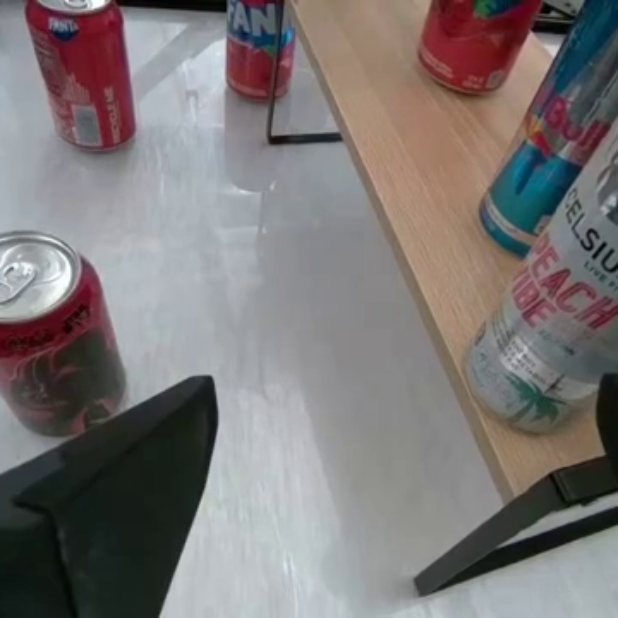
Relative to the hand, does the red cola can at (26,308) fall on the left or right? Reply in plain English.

Relative to the end effector, the red cola can at (26,308) falls on the left.

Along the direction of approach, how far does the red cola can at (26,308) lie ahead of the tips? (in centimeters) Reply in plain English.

Along where the gripper points, the separation between its tips and the red cola can at (26,308) is 13.6 centimeters.

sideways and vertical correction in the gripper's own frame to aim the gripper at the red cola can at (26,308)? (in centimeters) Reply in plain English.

In the tool frame, pointing the fingers straight at the red cola can at (26,308) calls for a shift of 16.2 centimeters left and 3.3 centimeters down.

